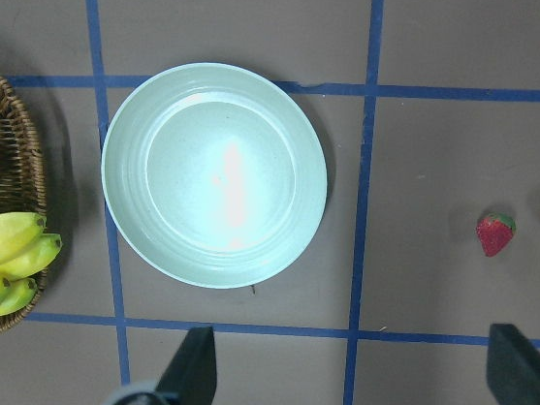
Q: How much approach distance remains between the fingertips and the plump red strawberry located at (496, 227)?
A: roughly 24.1 centimetres
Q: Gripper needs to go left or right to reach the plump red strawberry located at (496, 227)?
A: right
